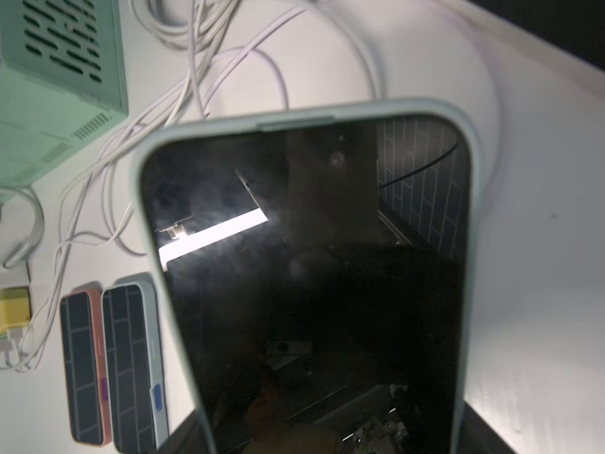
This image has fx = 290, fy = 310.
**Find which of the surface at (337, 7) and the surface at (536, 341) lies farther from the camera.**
The surface at (337, 7).

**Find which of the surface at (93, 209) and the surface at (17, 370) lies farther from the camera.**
The surface at (17, 370).

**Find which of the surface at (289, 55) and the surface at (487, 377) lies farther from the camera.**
The surface at (289, 55).

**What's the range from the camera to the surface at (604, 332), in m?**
0.118 m.

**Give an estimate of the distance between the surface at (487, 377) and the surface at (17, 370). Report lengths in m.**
0.577 m.

